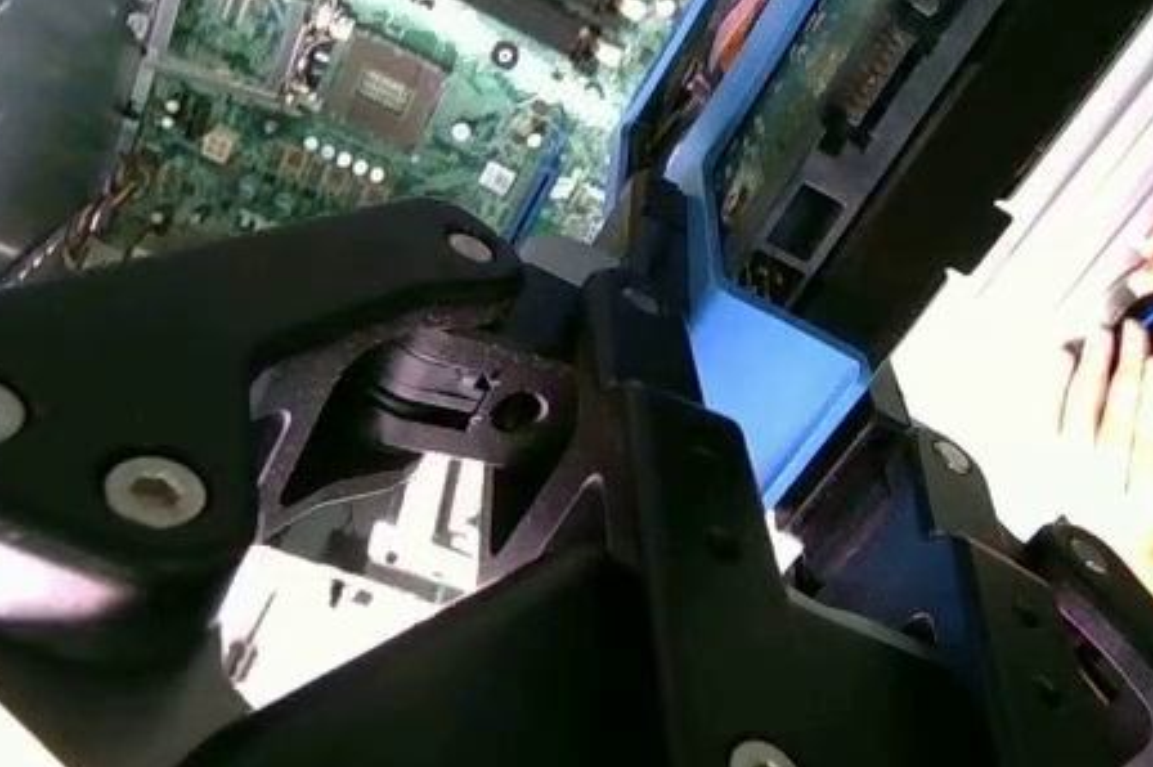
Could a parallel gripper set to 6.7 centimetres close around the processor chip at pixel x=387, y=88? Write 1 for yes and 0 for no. 1
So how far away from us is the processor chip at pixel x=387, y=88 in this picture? 42.4 centimetres
